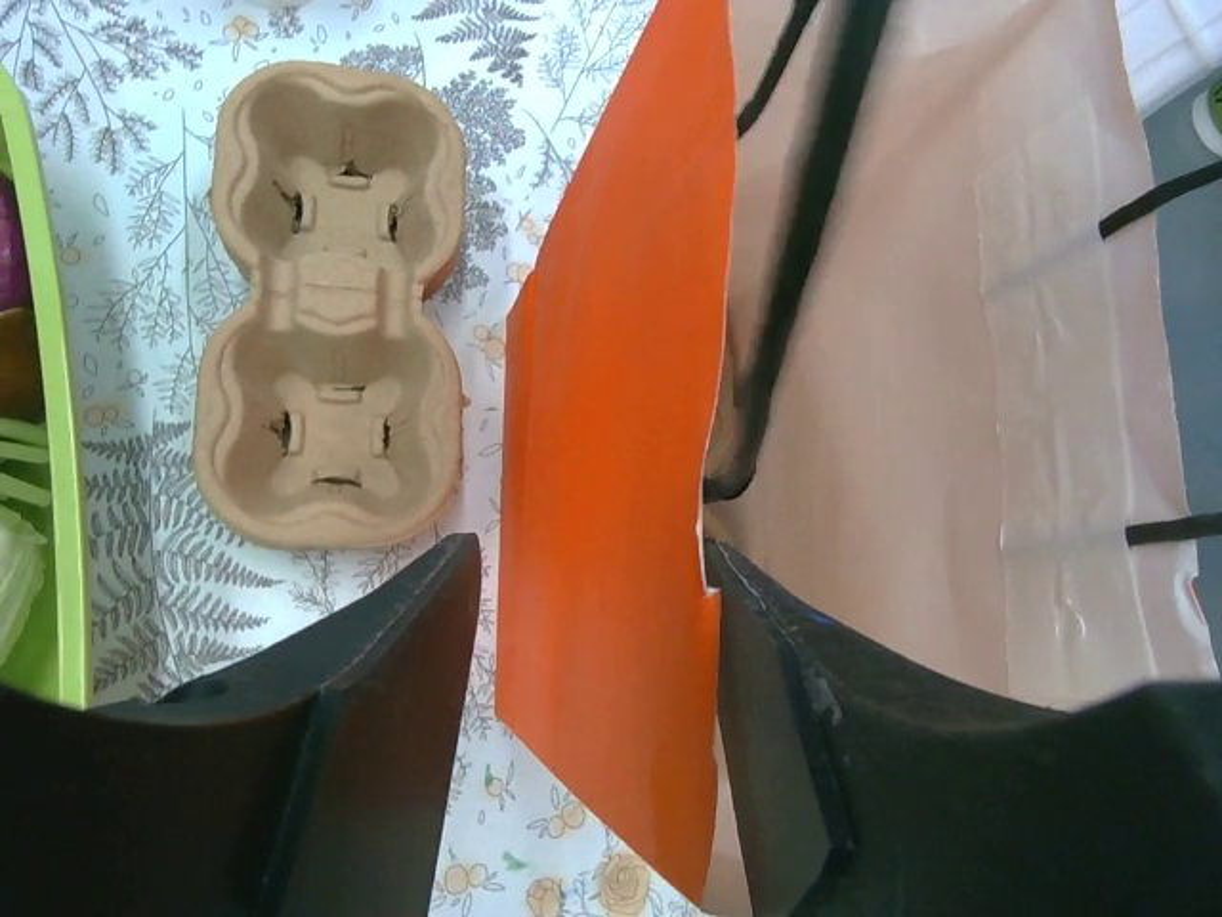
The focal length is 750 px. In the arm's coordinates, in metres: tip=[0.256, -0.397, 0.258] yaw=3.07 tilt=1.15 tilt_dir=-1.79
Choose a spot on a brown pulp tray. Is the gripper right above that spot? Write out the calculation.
Brown pulp tray: at (329, 409)
Where the gripper would land: (447, 616)
Error right in the image: about -0.063 m
Error up in the image: about 0.092 m
Image right, in the arm's axes = (cos(yaw), sin(yaw)) = (cos(3.07), sin(3.07)) = (-0.997, 0.072)
Image up, in the arm's axes = (-sin(yaw), cos(yaw)) = (-0.072, -0.997)
Move = error right * image right + error up * image up = -0.063 * (-0.997, 0.072) + 0.092 * (-0.072, -0.997) = (0.056, -0.096) m
New position = tip + move = (0.256, -0.397) + (0.056, -0.096) = (0.312, -0.493) m
Distance to move = sqrt(0.056^2 + (-0.096)^2) = 0.111 m
Lined up (within 0.02 m)? 0.111 >= 0.02, so no
